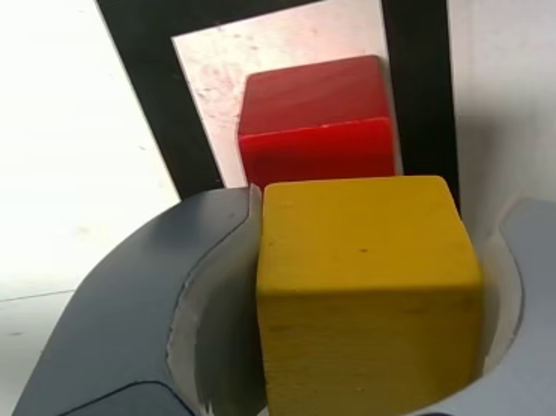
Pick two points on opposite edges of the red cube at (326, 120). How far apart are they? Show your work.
Physical size ≈ 3.9 cm
Opposite edges: (238, 128), (389, 115)
Size in pixels = √((389 − 238)² + (128 − 115)²) = 152 px
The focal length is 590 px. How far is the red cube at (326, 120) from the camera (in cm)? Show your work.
Depth = focal length × physical size ÷ size in pixels = 590 × 3.9 ÷ 152 = 15.1 cm
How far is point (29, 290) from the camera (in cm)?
25.0
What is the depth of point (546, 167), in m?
0.195
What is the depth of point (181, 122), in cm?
19.3
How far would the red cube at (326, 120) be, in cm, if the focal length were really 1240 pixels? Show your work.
Depth = focal length × physical size ÷ size in pixels = 1240 × 3.9 ÷ 152 = 31.8 cm
